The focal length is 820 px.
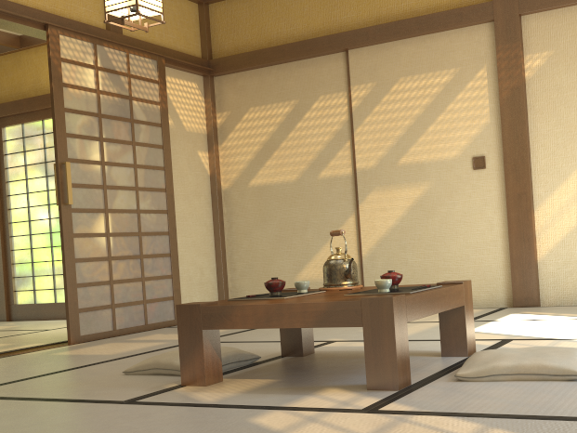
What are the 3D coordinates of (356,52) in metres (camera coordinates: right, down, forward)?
(0.57, -1.38, 7.04)

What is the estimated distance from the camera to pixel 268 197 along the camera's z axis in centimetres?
748

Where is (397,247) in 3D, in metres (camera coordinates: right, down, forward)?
(0.90, 0.26, 6.85)

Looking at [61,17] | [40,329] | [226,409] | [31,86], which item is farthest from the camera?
[31,86]

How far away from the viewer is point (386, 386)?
305 cm

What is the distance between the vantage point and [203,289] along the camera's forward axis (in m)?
7.42

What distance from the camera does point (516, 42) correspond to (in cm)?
630

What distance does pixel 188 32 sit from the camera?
7564 mm

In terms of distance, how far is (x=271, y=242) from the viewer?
7.46 m

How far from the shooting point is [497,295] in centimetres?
643

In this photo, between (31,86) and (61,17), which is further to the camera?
(31,86)

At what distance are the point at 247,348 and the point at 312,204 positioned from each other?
2707mm

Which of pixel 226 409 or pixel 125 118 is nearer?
pixel 226 409

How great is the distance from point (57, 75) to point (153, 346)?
209 centimetres

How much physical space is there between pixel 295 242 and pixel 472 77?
2085 millimetres

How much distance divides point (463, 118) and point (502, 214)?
82 cm

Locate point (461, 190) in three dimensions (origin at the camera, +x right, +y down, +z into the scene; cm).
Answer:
(138, -20, 658)

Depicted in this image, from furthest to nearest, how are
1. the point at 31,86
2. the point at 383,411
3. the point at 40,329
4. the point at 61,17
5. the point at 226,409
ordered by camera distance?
the point at 31,86 > the point at 40,329 > the point at 61,17 > the point at 226,409 > the point at 383,411

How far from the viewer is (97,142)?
6223mm

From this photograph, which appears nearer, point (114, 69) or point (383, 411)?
point (383, 411)

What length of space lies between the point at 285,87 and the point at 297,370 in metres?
4.10

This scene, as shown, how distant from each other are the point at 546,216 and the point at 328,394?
147 inches

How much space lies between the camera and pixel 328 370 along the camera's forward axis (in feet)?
12.1
